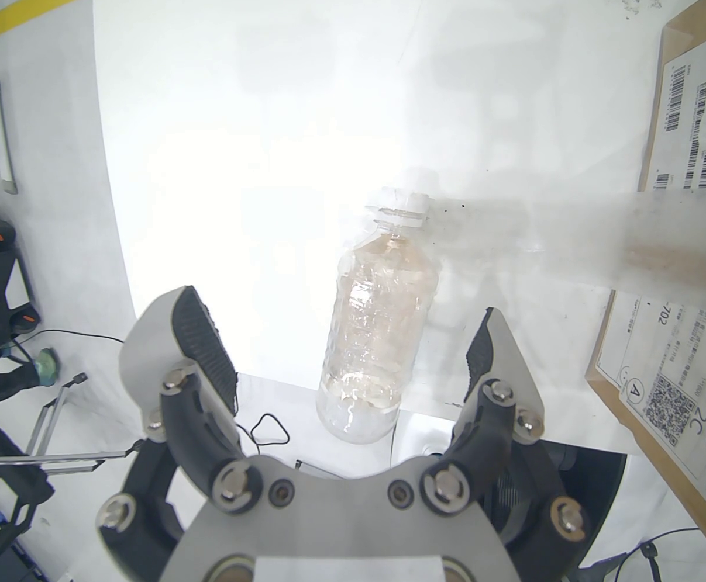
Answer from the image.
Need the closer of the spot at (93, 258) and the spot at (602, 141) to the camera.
That would be the spot at (602, 141).
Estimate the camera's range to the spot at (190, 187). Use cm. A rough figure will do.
The depth is 24 cm.
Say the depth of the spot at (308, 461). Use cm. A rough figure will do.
Its depth is about 114 cm.
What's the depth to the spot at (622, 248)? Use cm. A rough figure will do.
The camera is 18 cm from the spot at (622, 248).
